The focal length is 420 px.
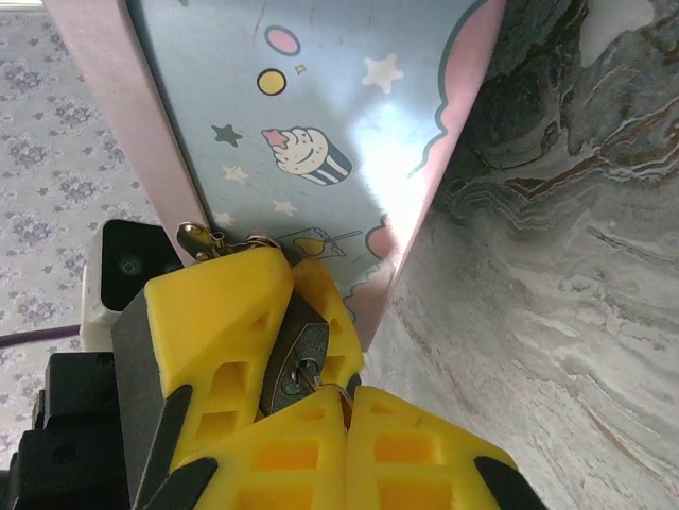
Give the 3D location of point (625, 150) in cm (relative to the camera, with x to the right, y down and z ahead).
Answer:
(7.2, -2.7, 10.4)

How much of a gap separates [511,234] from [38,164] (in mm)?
700

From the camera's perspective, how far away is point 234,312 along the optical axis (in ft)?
0.325

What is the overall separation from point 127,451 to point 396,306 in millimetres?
223

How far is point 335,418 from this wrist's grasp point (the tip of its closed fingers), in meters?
0.017

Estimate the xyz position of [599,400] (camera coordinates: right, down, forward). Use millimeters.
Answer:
(76, 43, 121)

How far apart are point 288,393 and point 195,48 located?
0.082 m

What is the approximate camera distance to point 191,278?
108 mm

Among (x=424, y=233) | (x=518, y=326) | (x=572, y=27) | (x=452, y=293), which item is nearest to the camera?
(x=572, y=27)

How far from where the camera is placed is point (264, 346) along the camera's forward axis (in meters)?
0.102

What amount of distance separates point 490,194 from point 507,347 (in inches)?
2.43

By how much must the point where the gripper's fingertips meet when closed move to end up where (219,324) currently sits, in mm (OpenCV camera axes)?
(-30, -19, 4)

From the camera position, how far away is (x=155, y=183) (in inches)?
3.90

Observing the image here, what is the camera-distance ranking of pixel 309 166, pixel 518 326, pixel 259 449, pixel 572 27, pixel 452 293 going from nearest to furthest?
pixel 259 449 → pixel 309 166 → pixel 572 27 → pixel 518 326 → pixel 452 293

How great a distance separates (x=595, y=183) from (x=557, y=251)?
0.026 meters

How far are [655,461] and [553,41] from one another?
0.119m

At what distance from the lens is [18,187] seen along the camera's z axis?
60.3 cm

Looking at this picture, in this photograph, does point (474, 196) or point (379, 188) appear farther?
point (474, 196)

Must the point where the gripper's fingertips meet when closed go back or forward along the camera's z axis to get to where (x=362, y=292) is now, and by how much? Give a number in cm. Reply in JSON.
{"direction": "forward", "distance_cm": 3.0}

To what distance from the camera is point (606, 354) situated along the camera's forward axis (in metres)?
0.116

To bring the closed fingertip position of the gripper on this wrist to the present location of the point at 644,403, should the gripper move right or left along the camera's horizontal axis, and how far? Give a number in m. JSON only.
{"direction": "right", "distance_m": 0.077}

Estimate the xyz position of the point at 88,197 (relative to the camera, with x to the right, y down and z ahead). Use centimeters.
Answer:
(-37.9, -8.8, 61.8)

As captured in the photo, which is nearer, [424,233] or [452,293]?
[452,293]

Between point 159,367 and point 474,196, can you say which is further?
point 474,196

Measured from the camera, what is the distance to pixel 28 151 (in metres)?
0.611

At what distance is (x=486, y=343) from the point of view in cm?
18.2

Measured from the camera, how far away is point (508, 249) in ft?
0.519
